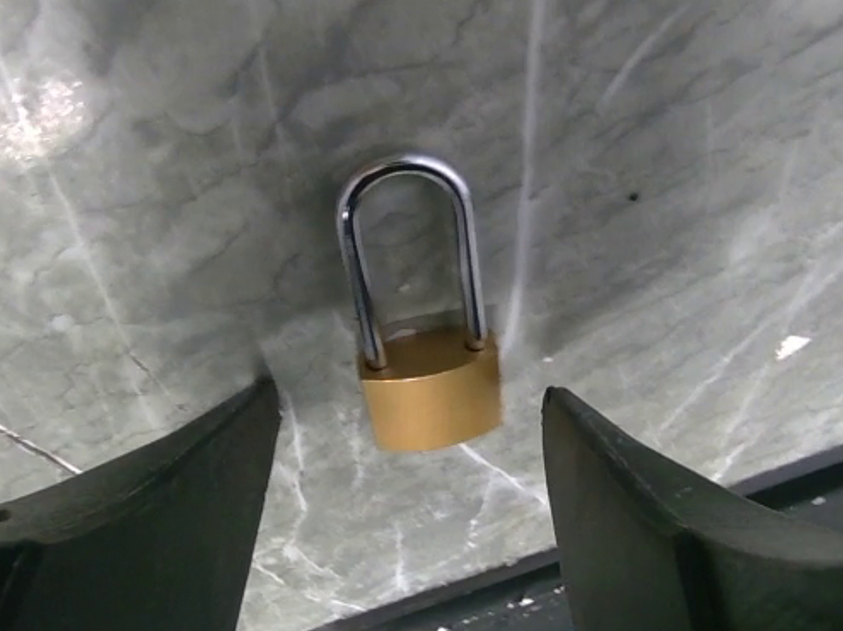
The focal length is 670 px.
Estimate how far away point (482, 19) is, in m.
0.098
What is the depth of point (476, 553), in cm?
23.5
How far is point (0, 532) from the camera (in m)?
0.065
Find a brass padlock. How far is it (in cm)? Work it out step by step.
Location: (430, 382)
Endpoints: (355, 313), (481, 291)
Span in pixels = sqrt((481 - 355)^2 + (313 - 291)^2) = 128 px
Physical span: about 2.6 cm
Distance from the camera = focal length * physical span / span in pixels = 670 * 2.6 / 128 = 13.6 cm
